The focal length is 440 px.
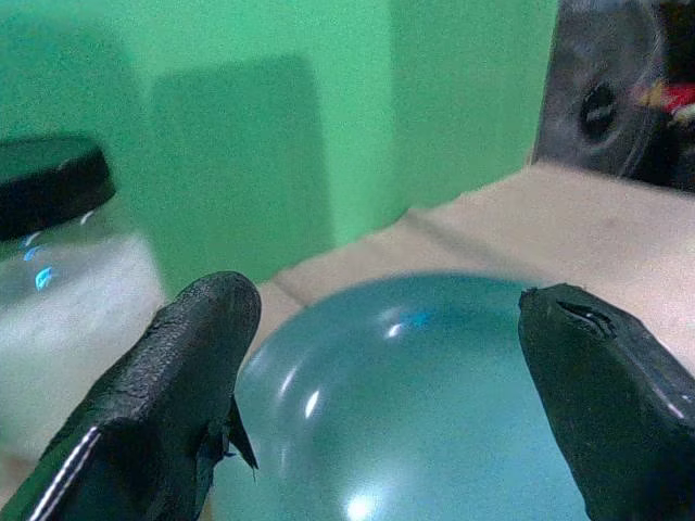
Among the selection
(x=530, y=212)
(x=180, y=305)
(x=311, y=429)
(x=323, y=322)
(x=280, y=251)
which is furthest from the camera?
(x=530, y=212)

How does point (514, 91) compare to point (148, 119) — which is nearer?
point (148, 119)

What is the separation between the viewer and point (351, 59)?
37.3 cm

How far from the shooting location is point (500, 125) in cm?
52.4

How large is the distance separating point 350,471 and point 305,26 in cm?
31.3

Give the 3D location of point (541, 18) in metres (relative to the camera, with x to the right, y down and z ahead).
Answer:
(0.220, -0.282, 0.496)

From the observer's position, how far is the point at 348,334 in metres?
0.292

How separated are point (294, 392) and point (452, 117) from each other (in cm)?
34.5

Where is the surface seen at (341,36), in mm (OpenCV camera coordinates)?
(-6, -189, 360)

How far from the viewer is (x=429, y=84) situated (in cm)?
43.4

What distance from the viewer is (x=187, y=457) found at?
6.9 centimetres

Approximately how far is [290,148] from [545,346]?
313 millimetres

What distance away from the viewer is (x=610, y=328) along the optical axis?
7.5 cm

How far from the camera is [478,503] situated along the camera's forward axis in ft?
0.654

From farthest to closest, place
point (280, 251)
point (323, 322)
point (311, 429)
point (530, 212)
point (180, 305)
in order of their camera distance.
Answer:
point (530, 212), point (280, 251), point (323, 322), point (311, 429), point (180, 305)

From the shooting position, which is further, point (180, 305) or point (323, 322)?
point (323, 322)

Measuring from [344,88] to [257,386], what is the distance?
0.260m

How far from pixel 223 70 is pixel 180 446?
30.3 centimetres

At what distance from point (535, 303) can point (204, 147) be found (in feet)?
0.947

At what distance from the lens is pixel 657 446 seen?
0.061m

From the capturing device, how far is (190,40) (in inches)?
11.52

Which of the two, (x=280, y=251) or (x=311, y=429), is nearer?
(x=311, y=429)

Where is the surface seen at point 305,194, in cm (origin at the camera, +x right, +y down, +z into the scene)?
(-3.8, -6.3, 39.2)
